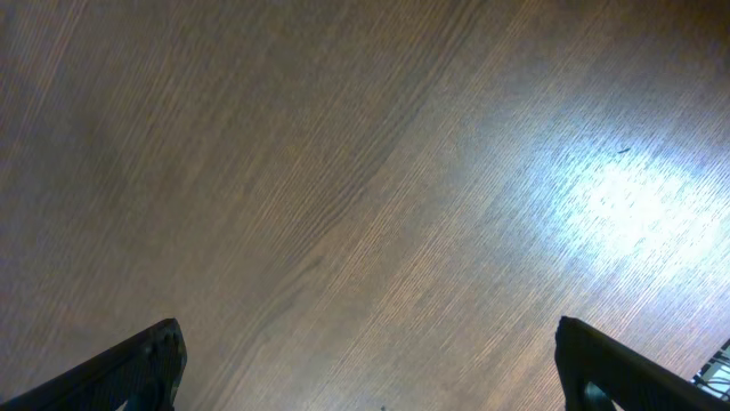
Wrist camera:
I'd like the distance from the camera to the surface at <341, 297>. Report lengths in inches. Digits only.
13.7
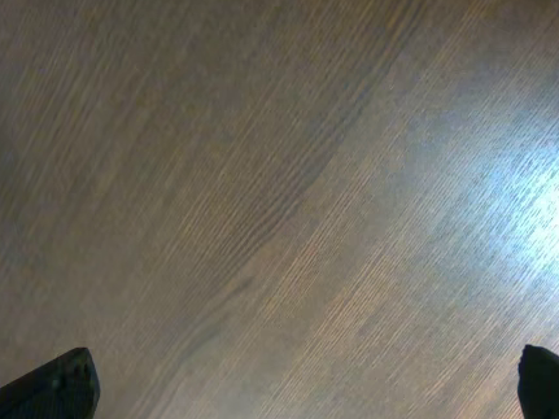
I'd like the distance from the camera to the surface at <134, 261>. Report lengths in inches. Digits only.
13.4
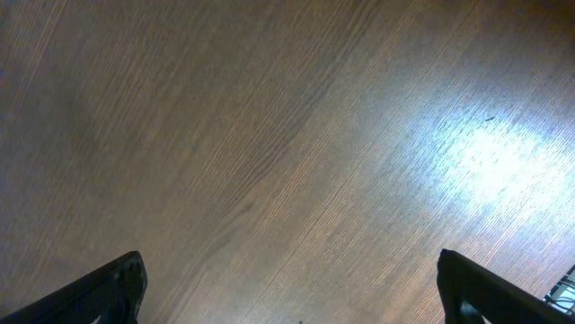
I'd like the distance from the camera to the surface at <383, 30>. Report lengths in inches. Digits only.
11.9
